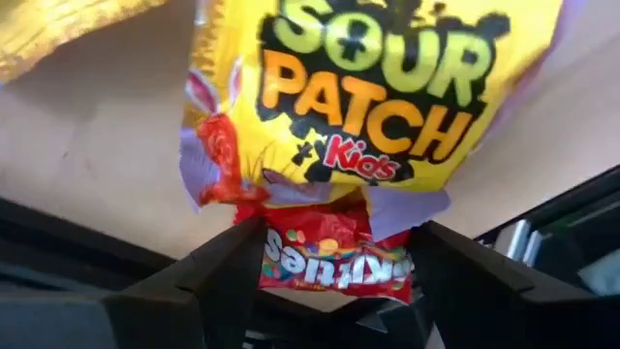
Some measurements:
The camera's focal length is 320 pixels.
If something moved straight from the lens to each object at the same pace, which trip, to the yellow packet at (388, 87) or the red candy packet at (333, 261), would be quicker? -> the yellow packet
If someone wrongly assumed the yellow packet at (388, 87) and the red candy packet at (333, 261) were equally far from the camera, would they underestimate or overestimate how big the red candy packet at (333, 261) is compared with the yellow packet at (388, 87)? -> underestimate
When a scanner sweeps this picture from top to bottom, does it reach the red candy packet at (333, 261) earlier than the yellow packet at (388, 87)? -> no
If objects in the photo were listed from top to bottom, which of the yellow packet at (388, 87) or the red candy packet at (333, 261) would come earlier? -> the yellow packet
